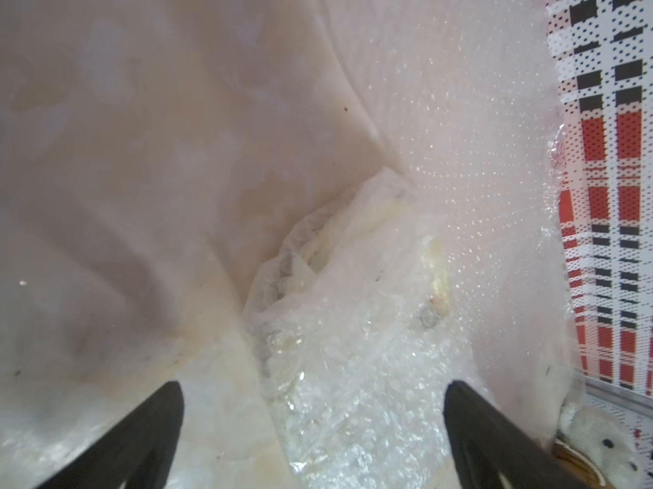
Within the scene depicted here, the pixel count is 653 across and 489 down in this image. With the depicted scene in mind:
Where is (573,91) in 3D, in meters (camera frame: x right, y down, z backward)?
(0.326, -0.191, -0.380)

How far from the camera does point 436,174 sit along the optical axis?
22.2 centimetres

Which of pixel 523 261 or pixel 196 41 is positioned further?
pixel 523 261

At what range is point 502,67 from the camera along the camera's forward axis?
0.911 ft

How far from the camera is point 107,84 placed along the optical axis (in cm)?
9.1

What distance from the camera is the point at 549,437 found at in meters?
0.539

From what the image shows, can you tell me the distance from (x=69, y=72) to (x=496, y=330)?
0.400 metres

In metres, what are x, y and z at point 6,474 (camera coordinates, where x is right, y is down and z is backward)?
(-0.104, 0.070, -0.084)

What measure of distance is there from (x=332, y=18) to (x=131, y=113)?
4.49 inches

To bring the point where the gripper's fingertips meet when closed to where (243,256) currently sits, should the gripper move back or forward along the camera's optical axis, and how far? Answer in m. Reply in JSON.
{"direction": "forward", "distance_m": 0.033}

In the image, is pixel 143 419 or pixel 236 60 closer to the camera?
pixel 143 419

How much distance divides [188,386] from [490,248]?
298 mm

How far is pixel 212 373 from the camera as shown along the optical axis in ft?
0.408

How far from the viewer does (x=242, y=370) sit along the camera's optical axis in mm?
134

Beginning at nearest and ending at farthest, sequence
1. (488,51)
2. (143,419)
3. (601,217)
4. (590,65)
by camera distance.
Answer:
(143,419)
(488,51)
(590,65)
(601,217)

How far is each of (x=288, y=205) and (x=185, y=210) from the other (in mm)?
50

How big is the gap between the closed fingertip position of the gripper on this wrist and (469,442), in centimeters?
4.8

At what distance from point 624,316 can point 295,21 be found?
798 millimetres

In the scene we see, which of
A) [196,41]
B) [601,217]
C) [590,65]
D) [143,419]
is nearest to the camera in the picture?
[143,419]

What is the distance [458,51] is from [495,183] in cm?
12.6

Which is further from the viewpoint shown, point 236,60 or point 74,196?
point 236,60

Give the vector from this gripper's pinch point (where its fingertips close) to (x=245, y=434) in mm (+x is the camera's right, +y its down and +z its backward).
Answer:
(-37, 40, -42)

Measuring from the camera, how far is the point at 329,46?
148 millimetres

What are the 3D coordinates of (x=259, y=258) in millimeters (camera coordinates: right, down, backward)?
(-33, 7, -134)

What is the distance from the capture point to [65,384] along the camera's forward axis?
9.2 centimetres

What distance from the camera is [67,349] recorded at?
0.091 meters

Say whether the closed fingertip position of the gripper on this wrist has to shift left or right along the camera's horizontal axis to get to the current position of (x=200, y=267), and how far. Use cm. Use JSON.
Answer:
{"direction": "left", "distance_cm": 5.0}
